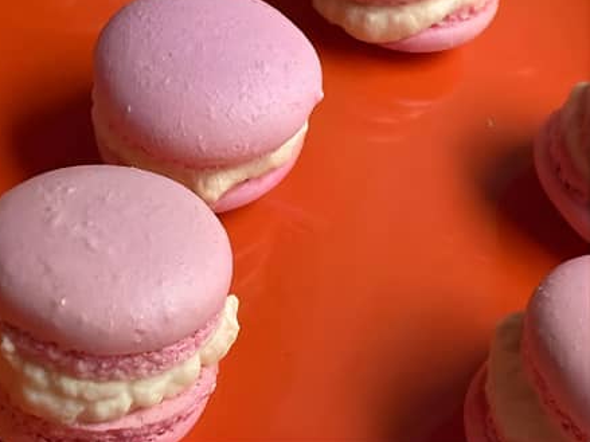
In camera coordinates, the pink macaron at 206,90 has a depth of 33.0 centimeters.
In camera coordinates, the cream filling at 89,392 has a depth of 29.0 centimeters.
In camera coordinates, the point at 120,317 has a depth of 28.6 centimeters.
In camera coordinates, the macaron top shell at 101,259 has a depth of 29.1 centimeters.
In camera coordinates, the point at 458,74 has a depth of 38.2 centimeters.
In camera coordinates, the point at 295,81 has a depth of 33.9 centimeters.
